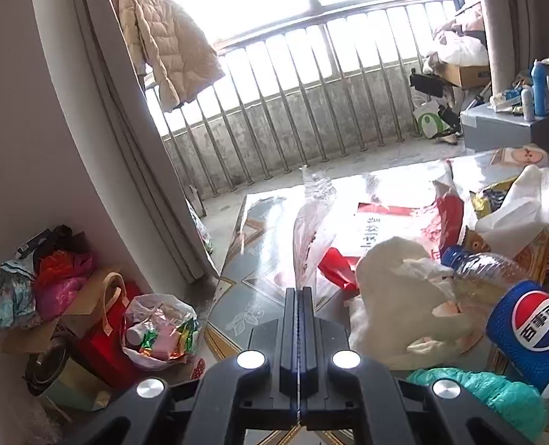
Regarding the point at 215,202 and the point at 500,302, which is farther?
the point at 215,202

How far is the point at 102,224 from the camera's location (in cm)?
106.6

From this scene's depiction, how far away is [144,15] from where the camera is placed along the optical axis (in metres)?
1.469

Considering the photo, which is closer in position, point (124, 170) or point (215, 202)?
point (124, 170)

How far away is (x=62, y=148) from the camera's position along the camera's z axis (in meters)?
0.933

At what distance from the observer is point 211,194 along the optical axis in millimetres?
2596

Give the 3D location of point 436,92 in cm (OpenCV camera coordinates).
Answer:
(94.6, -77.7, 161.9)

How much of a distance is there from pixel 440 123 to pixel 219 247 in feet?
5.415

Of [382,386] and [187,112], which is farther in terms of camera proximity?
[187,112]

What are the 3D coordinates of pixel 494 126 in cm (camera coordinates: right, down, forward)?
(78.2, -34.5, 91.3)

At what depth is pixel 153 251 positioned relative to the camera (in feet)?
4.191

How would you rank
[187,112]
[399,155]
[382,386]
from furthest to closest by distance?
[187,112] > [399,155] > [382,386]

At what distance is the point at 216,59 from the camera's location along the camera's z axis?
1.831m

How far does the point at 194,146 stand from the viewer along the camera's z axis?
2422 millimetres

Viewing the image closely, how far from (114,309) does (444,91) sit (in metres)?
1.979

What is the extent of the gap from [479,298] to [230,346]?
263 millimetres

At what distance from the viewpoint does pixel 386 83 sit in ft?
6.870

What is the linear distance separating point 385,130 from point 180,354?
2067mm

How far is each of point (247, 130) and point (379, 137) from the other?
1004 millimetres

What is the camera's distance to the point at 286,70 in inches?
83.34

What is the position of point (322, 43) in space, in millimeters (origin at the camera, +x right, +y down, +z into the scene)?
(322, -1270, 2004)

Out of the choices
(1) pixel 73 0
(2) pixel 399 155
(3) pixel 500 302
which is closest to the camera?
(3) pixel 500 302

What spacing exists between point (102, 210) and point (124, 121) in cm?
38.7
